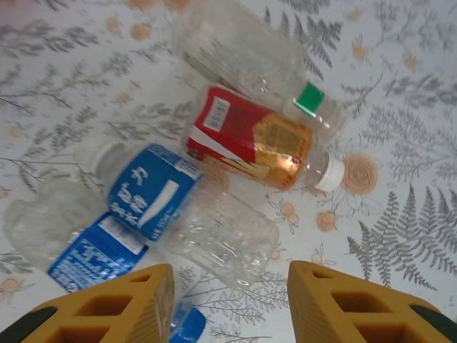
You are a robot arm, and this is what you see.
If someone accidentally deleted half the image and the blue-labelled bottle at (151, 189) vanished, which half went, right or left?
Left.
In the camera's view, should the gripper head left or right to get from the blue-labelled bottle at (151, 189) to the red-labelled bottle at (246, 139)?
Right.
